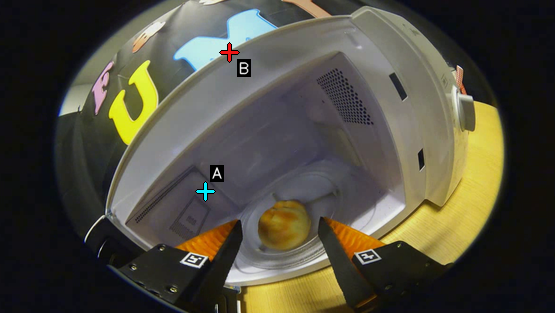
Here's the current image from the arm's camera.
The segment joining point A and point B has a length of 12.8 in.
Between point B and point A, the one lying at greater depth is point A.
